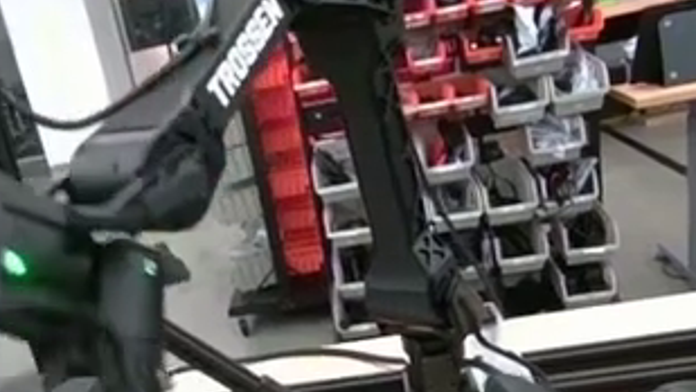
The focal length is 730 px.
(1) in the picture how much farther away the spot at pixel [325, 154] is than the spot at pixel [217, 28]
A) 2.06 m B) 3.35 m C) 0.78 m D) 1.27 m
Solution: A)
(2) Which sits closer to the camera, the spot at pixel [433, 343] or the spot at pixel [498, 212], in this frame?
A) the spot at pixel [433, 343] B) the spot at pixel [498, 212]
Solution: A)
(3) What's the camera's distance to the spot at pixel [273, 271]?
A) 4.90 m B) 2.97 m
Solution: B)
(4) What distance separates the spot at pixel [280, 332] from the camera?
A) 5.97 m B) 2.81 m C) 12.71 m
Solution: B)
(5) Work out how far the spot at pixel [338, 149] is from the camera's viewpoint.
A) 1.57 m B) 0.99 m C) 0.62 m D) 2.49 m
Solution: D)
